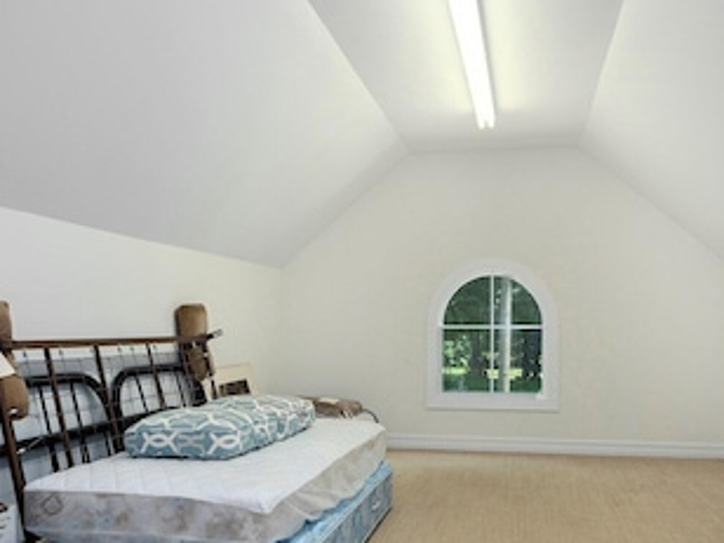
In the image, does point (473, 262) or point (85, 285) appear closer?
point (85, 285)

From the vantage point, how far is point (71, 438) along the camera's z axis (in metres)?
3.39

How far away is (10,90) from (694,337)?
18.1 ft

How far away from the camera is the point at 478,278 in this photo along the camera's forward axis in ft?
21.2

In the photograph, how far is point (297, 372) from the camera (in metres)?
6.68

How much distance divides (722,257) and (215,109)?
457cm

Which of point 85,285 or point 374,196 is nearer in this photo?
point 85,285

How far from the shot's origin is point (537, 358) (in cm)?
626

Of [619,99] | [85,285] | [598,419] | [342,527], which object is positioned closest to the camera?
[342,527]

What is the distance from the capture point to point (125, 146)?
3518mm

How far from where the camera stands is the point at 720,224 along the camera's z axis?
5.22 metres

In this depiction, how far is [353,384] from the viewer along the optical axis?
21.5 ft

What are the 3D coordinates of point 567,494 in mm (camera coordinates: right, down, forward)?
(1453, 1585, 4592)

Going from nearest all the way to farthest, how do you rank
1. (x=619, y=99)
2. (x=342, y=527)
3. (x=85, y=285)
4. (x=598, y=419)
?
(x=342, y=527) → (x=85, y=285) → (x=619, y=99) → (x=598, y=419)

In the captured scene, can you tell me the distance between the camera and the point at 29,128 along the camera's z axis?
9.70ft

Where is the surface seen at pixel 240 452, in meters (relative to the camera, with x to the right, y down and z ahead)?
(-0.57, 0.86, 3.12)

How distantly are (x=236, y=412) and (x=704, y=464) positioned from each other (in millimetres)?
4270

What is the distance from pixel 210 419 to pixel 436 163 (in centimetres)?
406

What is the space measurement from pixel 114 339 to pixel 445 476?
2.76m

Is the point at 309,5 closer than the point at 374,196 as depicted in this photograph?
Yes

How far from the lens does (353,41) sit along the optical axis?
158 inches

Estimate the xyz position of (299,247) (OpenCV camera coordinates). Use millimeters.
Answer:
(-612, -206, 6715)

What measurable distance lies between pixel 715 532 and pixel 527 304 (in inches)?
115
